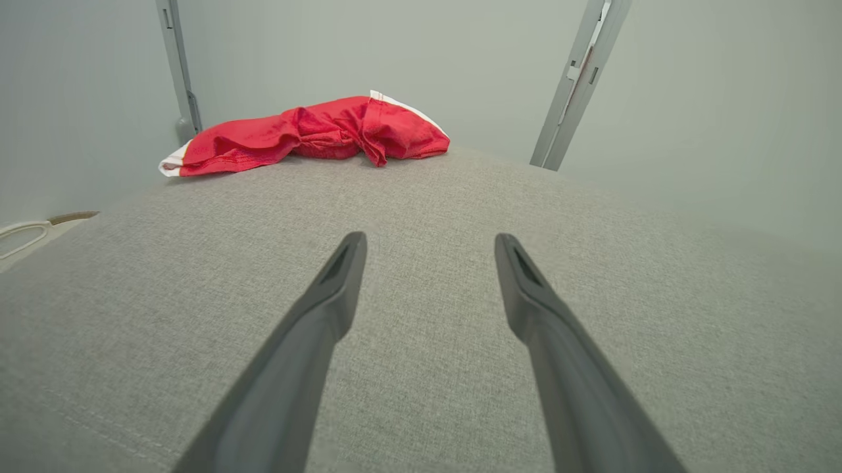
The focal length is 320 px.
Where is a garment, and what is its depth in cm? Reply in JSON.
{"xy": [370, 123], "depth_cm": 36.2}
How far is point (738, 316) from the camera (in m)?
0.27
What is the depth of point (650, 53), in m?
0.65
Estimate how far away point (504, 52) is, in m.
0.71
